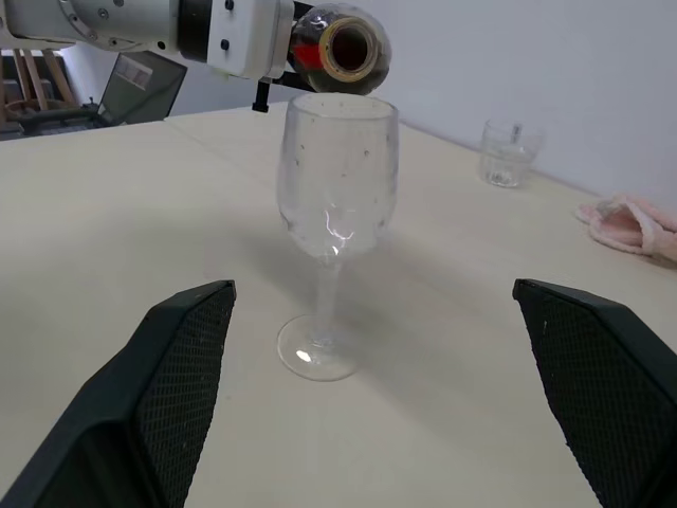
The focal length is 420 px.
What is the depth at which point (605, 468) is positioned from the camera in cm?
6.9

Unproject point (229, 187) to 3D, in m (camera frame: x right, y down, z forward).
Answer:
(-0.132, -0.082, 0.526)

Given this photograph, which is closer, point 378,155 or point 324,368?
point 378,155

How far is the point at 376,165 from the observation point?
23.1 centimetres

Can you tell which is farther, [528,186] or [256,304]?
[528,186]

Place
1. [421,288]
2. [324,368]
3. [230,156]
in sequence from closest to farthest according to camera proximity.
[324,368]
[421,288]
[230,156]

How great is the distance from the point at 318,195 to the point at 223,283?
0.136 metres

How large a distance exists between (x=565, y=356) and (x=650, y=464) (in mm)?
24

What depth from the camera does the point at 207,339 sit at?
0.278ft

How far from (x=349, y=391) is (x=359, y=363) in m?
0.026

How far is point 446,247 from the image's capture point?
452 mm

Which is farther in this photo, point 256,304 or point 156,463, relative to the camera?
point 256,304

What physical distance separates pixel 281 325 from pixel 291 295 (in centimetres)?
3.8

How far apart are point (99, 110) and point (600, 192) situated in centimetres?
113.7

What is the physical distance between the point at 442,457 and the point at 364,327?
0.116 meters

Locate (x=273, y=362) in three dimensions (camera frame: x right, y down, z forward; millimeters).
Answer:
(-43, 78, 295)

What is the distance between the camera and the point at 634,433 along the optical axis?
0.063m

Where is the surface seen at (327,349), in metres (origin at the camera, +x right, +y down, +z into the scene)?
(-0.005, 0.072, 0.310)

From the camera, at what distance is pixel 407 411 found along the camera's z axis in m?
0.271

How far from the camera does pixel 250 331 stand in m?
0.318

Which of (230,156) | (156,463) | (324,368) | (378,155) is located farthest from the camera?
(230,156)

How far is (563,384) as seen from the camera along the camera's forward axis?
3.24 inches

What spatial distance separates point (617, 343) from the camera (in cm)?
6.8
